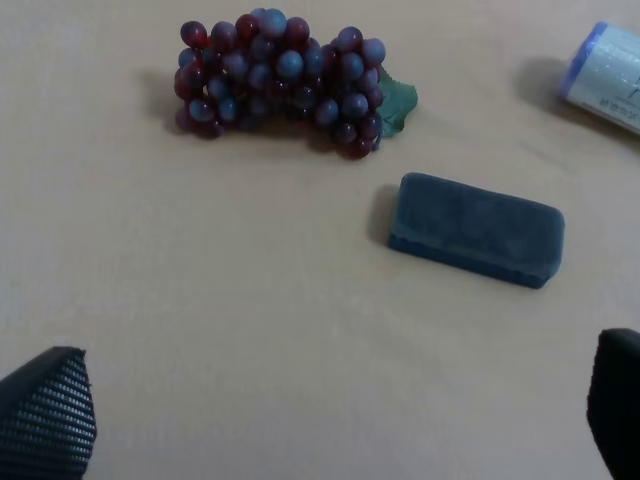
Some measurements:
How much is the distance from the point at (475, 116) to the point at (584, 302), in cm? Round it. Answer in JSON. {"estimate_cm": 17}
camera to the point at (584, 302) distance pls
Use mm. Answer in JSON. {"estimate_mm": 403}
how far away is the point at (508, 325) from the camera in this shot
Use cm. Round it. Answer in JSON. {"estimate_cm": 39}
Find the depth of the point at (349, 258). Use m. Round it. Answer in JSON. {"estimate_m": 0.41}
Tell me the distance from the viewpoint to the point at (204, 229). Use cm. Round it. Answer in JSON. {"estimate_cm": 41}
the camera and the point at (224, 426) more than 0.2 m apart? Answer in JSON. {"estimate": true}
